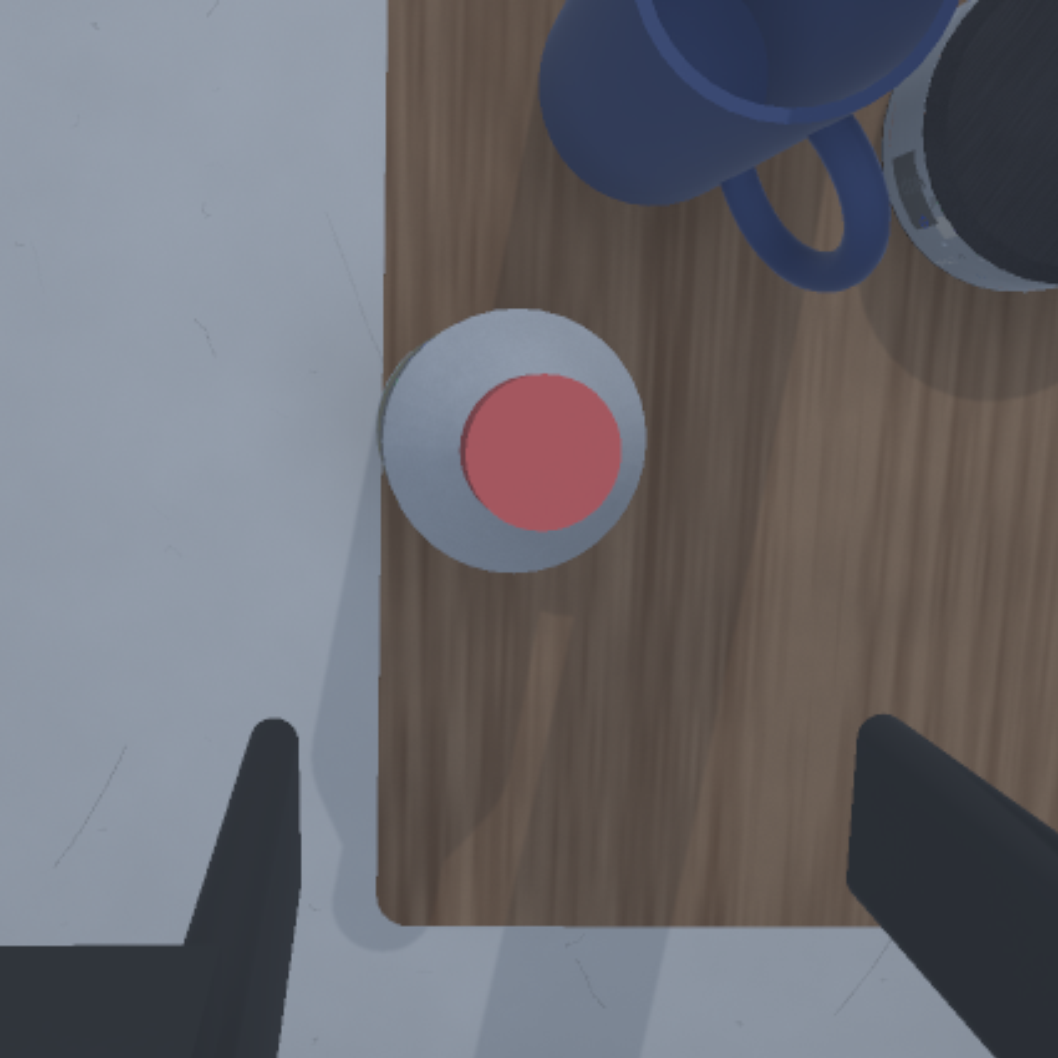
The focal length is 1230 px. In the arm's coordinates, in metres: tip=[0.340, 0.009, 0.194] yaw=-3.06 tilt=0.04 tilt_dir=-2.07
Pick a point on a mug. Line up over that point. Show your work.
Mug: pixel (705, 135)
Going straight down, the gripper lands at: (438, 549)
Error right in the picture ≈ 0.052 m
Error up in the picture ≈ 0.103 m
Picture right, in the arm's axes = (cos(yaw), sin(yaw)) = (cos(-3.06), sin(-3.06)) = (-0.997, -0.082)
Picture up, in the arm's axes = (-sin(yaw), cos(yaw)) = (0.082, -0.997)
Move = error right × picture right + error up × picture up = 0.052 × (-0.997, -0.082) + 0.103 × (0.082, -0.997) = (-0.043, -0.107) m
New position = tip + move = (0.340, 0.009) + (-0.043, -0.107) = (0.297, -0.098) m
Distance to move = √((-0.043)² + (-0.107)²) = 0.115 m
Lined up already (within 0.02 m)? 0.115 ≥ 0.02, so no
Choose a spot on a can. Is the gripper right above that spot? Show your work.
Can: pixel (1041, 143)
Going straight down, the gripper lands at: (438, 549)
Error right in the picture ≈ 0.157 m
Error up in the picture ≈ 0.113 m
Picture right, in the arm's axes = (cos(yaw), sin(yaw)) = (cos(-3.06), sin(-3.06)) = (-0.997, -0.082)
Picture up, in the arm's axes = (-sin(yaw), cos(yaw)) = (0.082, -0.997)
Move = error right × picture right + error up × picture up = 0.157 × (-0.997, -0.082) + 0.113 × (0.082, -0.997) = (-0.147, -0.126) m
New position = tip + move = (0.340, 0.009) + (-0.147, -0.126) = (0.193, -0.117) m
Distance to move = √((-0.147)² + (-0.126)²) = 0.194 m
Lined up (within 0.02 m)? 0.194 ≥ 0.02, so no
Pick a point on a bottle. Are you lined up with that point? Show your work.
Bottle: pixel (511, 439)
Going straight down, the gripper lands at: (438, 549)
Error right in the picture ≈ 0.005 m
Error up in the picture ≈ 0.040 m
Picture right, in the arm's axes = (cos(yaw), sin(yaw)) = (cos(-3.06), sin(-3.06)) = (-0.997, -0.082)
Picture up, in the arm's axes = (-sin(yaw), cos(yaw)) = (0.082, -0.997)
Move = error right × picture right + error up × picture up = 0.005 × (-0.997, -0.082) + 0.040 × (0.082, -0.997) = (-0.002, -0.040) m
New position = tip + move = (0.340, 0.009) + (-0.002, -0.040) = (0.338, -0.031) m
Distance to move = √((-0.002)² + (-0.040)²) = 0.040 m
Lined up (within 0.02 m)? 0.040 ≥ 0.02, so no
